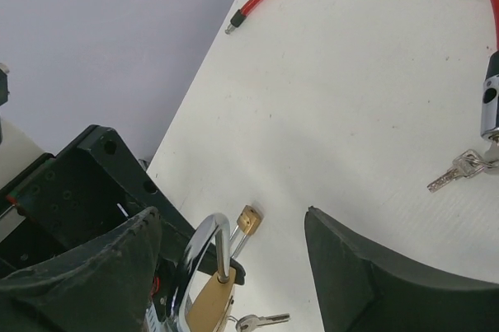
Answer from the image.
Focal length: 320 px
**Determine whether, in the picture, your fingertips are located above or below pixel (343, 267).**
Above.

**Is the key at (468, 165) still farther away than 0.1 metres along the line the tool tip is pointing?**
Nope.

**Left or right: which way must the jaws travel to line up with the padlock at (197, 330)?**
left

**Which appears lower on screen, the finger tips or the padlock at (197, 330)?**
The padlock at (197, 330).

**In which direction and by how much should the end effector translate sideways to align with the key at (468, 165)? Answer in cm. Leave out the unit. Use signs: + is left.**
-16.8

